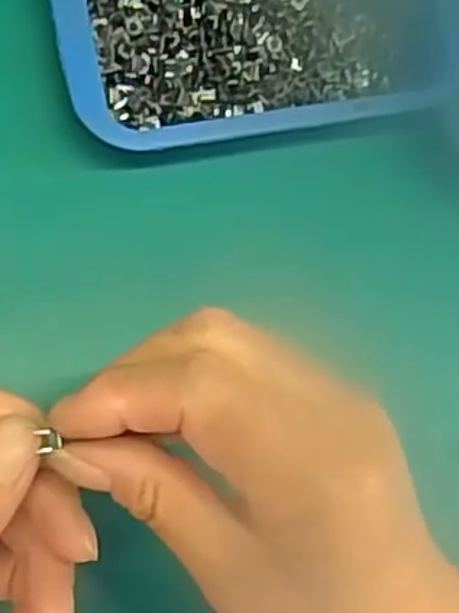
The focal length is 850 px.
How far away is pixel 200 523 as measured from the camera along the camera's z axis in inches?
8.16

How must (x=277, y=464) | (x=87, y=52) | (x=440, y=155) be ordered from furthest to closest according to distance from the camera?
(x=440, y=155)
(x=87, y=52)
(x=277, y=464)

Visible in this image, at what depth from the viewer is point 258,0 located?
13.09 inches

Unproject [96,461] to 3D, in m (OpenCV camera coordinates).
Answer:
(-0.033, 0.039, 0.208)

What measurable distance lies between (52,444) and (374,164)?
0.18m

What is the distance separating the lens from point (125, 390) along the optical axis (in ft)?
0.66

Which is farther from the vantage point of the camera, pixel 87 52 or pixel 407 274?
pixel 407 274

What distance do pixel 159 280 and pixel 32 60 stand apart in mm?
96

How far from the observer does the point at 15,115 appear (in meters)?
0.32

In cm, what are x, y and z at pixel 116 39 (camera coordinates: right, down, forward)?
(-4.2, -9.7, 31.8)

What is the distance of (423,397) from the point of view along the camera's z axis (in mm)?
341

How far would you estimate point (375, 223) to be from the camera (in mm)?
340

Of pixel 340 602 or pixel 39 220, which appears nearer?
pixel 340 602

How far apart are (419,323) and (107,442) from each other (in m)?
0.17

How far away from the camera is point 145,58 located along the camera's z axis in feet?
1.05

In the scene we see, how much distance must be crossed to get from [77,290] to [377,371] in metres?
0.12

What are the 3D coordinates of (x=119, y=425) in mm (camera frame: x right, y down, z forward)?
(-27, 29, 202)

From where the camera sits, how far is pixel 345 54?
0.34m

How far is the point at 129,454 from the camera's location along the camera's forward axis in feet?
0.68

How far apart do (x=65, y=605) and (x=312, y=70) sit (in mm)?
222

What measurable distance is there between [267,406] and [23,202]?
158 millimetres

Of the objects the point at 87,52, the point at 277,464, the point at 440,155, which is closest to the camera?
the point at 277,464

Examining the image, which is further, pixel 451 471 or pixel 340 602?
pixel 451 471
